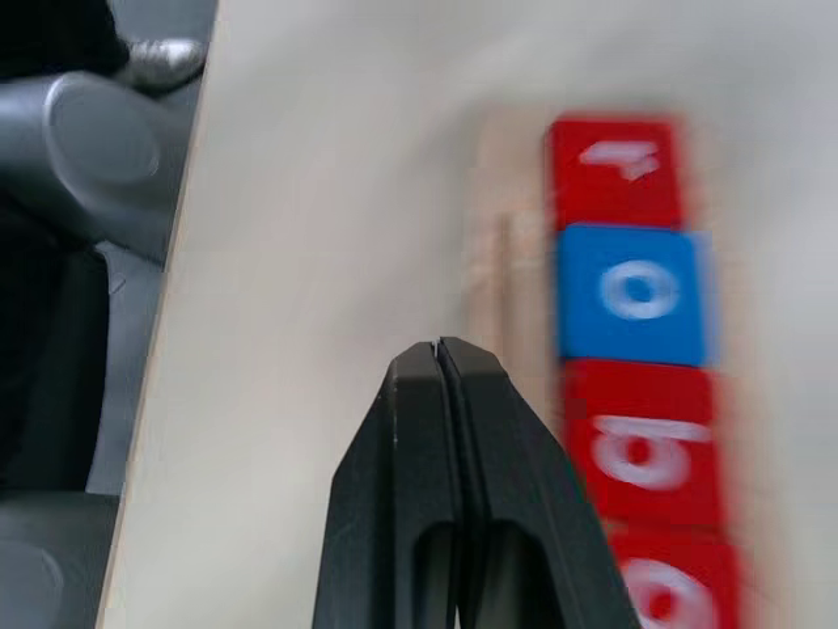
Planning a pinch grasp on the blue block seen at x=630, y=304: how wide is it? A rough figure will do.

3 cm.

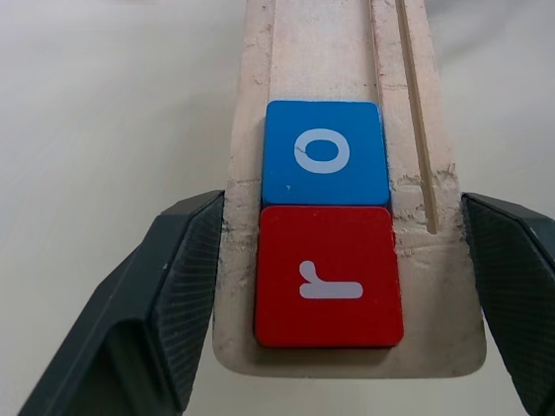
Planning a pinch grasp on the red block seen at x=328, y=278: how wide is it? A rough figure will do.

3 cm.

